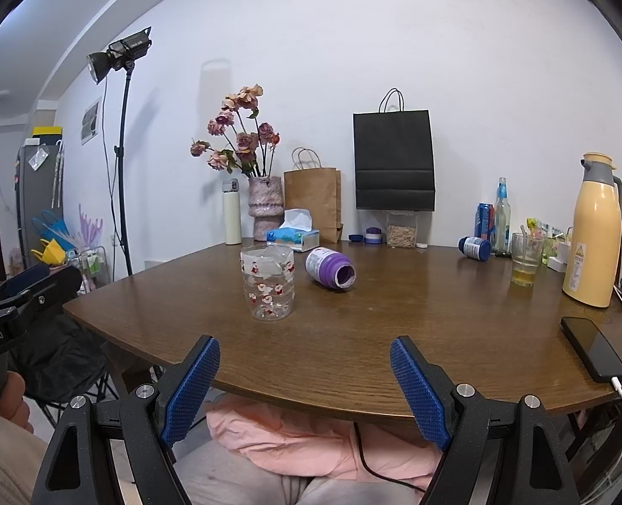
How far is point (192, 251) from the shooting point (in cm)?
120.8

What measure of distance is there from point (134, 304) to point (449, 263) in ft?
2.33

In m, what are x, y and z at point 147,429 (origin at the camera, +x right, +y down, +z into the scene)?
(-0.045, 0.048, 0.048)

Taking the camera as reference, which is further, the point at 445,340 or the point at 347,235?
the point at 347,235

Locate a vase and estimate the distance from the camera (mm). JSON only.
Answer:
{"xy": [266, 212], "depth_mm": 915}

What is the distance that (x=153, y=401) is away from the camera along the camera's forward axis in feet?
0.20

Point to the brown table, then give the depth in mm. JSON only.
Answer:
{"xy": [351, 339], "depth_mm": 286}

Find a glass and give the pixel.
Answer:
(525, 260)

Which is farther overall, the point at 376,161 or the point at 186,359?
the point at 376,161

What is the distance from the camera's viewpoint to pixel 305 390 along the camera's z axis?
0.669 feet

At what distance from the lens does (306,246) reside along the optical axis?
0.76 metres

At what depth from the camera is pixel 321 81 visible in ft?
2.79

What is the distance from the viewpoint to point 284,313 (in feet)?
1.12

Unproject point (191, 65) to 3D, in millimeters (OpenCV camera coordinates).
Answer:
(-610, -987, 993)

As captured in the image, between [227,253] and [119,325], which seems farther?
[227,253]

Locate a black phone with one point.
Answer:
(593, 353)

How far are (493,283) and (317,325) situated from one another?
401 millimetres

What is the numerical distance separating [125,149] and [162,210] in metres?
0.57

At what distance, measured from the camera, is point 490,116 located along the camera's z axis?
0.68 meters

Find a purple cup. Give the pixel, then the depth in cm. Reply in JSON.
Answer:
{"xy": [330, 269], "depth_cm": 42.3}

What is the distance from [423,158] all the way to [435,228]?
10.80 inches

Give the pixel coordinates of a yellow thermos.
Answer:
(593,233)

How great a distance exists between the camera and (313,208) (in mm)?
907
